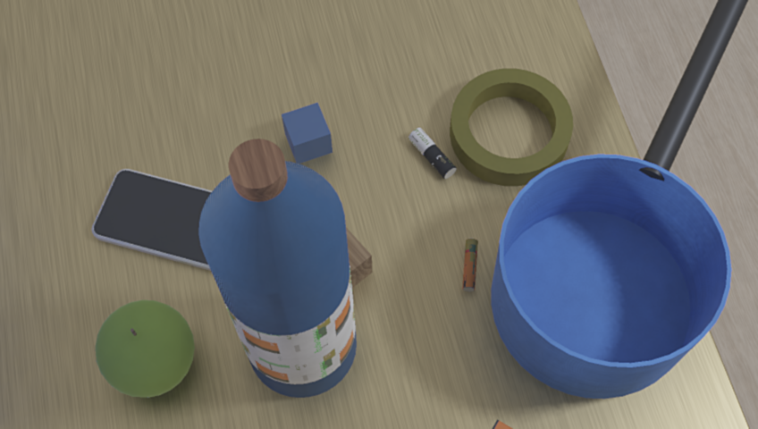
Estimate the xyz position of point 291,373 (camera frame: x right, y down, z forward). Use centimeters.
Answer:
(-6.3, 11.5, 73.7)

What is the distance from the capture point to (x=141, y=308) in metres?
0.77

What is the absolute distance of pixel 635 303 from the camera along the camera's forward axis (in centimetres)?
82.6

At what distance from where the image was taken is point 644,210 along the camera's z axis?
0.83 m

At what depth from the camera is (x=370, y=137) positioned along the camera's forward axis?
899 millimetres

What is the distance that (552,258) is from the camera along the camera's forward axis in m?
0.84

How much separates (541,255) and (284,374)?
244 mm

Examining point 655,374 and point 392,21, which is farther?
point 392,21

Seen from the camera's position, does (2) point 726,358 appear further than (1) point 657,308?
Yes

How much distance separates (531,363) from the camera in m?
0.78

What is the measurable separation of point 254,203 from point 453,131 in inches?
14.10

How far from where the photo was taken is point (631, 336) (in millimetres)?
814

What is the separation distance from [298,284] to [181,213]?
0.982 feet

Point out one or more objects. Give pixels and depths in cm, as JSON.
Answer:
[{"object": "battery", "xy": [470, 264], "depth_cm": 83.5}, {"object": "block", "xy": [307, 133], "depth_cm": 86.3}]

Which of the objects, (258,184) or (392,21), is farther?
(392,21)

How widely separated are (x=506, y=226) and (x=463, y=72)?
22.0 centimetres

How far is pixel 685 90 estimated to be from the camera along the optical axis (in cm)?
79.3

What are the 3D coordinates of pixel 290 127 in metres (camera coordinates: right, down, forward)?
(-0.075, -0.075, 0.866)
